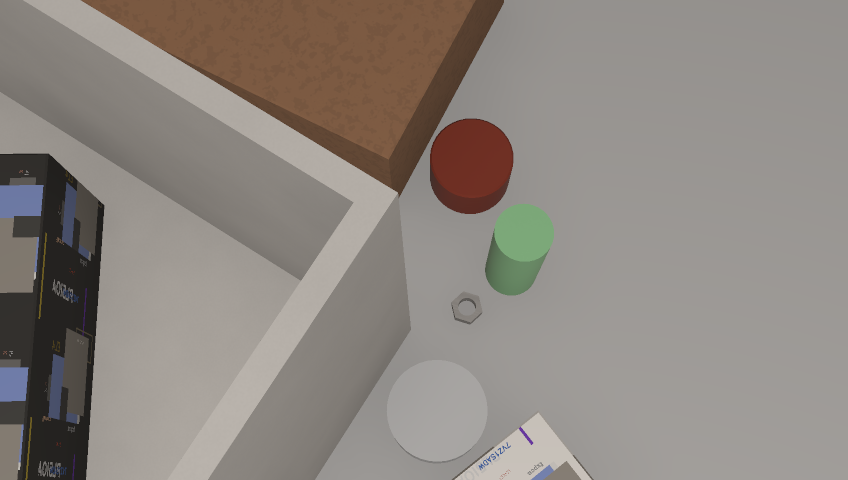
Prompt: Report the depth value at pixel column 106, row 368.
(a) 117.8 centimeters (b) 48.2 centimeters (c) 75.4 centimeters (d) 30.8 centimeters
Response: b

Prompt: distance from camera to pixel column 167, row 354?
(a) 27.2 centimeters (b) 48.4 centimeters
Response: b

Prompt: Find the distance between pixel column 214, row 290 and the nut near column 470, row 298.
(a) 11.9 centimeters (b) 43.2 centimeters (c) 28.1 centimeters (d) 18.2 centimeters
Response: a

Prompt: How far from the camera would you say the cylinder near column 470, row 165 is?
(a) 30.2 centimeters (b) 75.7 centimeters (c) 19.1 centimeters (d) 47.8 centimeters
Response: d

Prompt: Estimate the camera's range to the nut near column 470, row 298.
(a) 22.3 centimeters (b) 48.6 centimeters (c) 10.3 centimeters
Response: b

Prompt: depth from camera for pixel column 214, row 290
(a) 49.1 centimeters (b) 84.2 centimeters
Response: a

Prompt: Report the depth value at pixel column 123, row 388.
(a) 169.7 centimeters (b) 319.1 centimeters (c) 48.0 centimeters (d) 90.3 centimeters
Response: c

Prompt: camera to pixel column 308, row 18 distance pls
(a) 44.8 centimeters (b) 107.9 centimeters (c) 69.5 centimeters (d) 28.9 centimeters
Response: a

